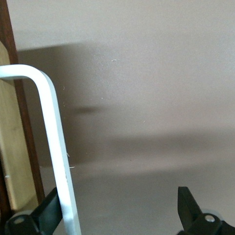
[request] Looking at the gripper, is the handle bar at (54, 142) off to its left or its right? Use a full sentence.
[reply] To reach the handle bar at (54, 142), the hand has to go left.
